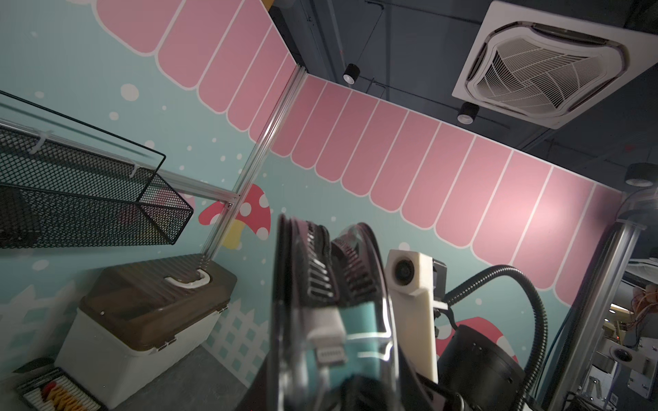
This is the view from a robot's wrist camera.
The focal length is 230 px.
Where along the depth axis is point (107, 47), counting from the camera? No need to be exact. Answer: about 41 centimetres
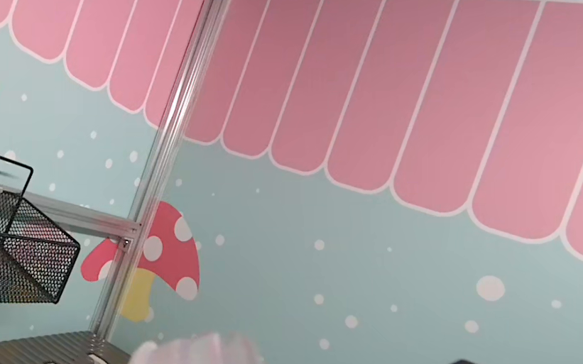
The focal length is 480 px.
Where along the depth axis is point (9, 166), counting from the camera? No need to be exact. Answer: about 62 centimetres
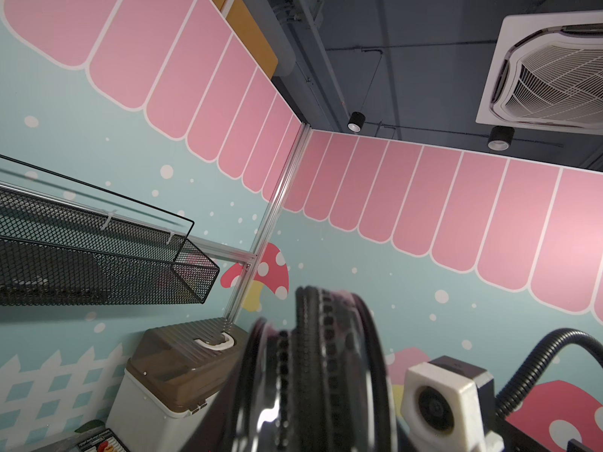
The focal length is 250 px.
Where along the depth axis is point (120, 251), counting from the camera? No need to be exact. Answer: about 53 centimetres
